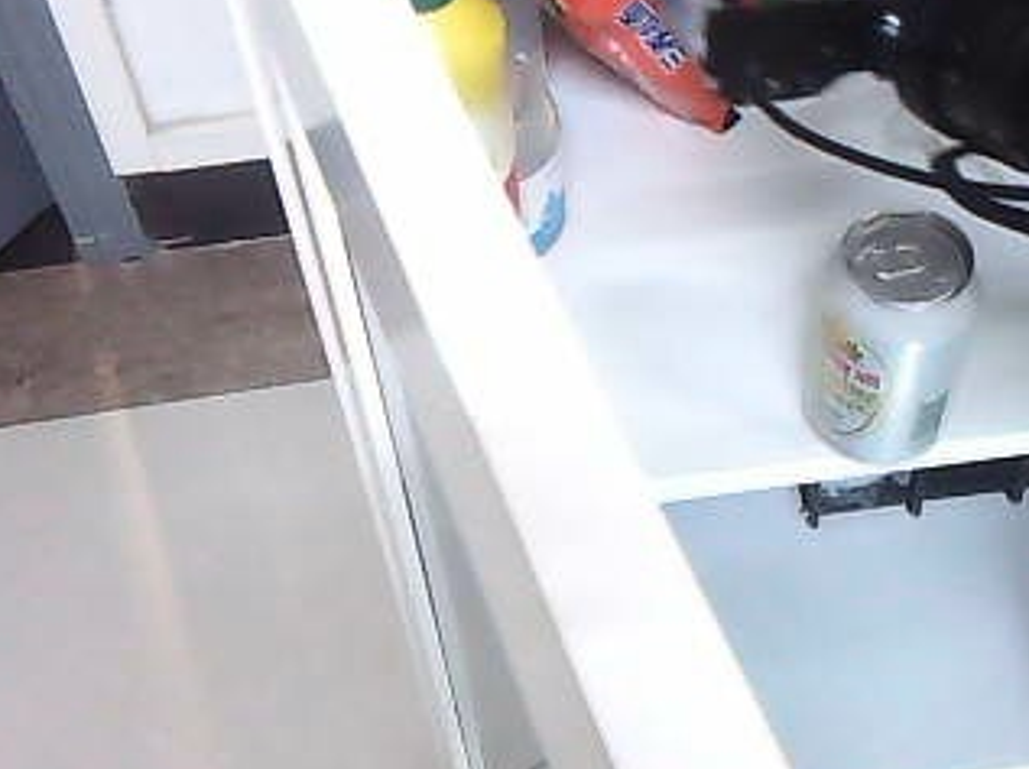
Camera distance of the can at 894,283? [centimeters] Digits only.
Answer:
60.6
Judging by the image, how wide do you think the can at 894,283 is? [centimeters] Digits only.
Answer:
6.2
